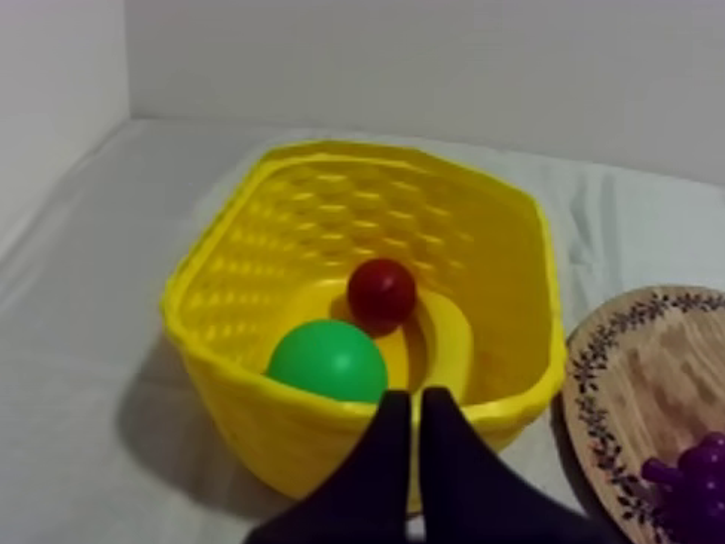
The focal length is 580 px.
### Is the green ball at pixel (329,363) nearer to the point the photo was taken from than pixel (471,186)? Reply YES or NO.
YES

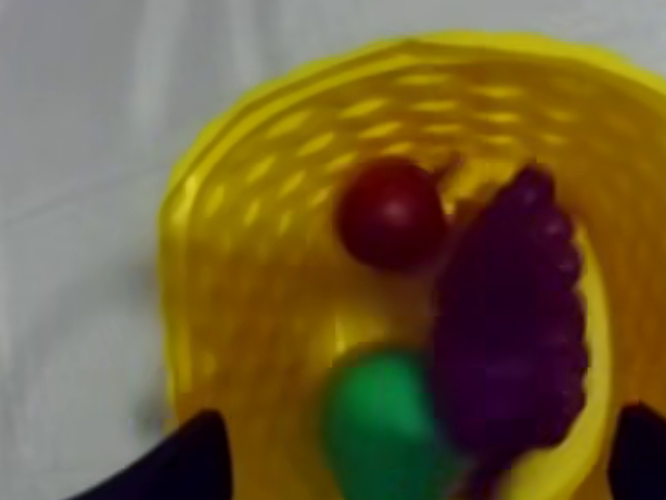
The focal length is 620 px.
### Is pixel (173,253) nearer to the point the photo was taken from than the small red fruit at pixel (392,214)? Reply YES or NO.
YES

